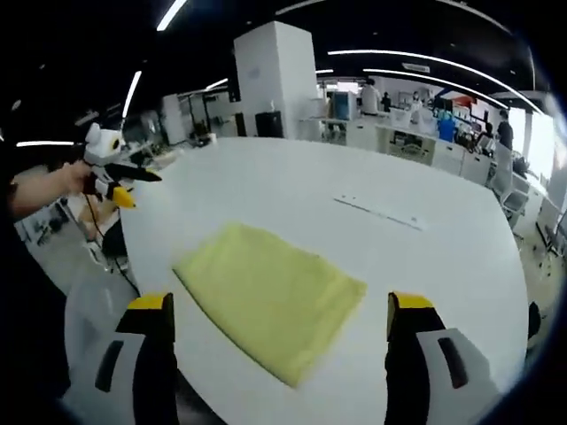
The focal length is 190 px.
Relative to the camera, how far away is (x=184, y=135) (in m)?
5.358

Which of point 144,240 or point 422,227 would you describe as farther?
point 144,240

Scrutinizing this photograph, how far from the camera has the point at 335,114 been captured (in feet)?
7.278

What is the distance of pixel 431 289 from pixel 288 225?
0.375m

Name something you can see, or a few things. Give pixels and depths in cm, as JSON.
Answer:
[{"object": "strip", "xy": [381, 211], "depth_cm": 48.2}, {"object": "white pillar", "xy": [275, 80], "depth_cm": 238.7}]

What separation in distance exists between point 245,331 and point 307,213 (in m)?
0.344

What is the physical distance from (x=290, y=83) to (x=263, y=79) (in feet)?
1.481

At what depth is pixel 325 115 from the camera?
2.416 m

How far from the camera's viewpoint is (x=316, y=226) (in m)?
0.463

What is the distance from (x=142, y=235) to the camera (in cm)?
50.3

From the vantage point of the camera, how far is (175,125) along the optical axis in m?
5.004

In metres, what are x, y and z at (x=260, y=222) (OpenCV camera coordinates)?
(-0.051, 0.025, 0.501)

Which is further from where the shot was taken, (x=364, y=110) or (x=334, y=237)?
(x=364, y=110)

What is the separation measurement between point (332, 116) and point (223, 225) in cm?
240.7

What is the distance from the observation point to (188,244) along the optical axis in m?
0.451

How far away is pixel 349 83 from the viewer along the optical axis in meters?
3.923

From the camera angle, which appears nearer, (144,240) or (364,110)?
(144,240)

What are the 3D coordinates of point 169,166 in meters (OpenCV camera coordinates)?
(-0.825, -0.356, 1.204)
